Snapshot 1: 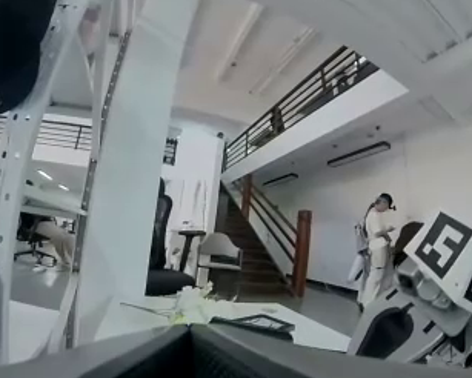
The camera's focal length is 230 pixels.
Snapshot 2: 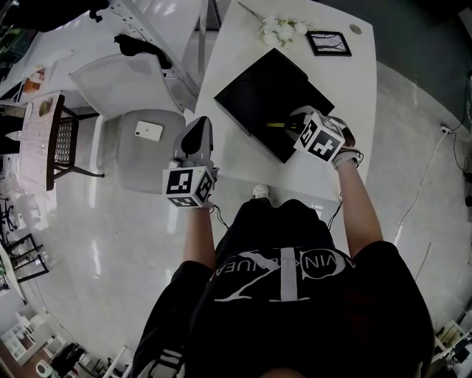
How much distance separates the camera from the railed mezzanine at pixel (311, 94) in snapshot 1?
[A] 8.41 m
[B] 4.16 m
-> B
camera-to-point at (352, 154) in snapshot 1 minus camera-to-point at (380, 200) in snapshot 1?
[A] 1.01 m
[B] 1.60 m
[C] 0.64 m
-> A
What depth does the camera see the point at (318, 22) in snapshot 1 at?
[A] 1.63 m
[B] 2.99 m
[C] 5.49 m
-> A
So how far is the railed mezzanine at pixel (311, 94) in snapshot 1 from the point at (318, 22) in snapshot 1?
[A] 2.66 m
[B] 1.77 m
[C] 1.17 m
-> A
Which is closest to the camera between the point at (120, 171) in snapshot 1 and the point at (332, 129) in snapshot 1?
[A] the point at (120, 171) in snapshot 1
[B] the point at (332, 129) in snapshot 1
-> A
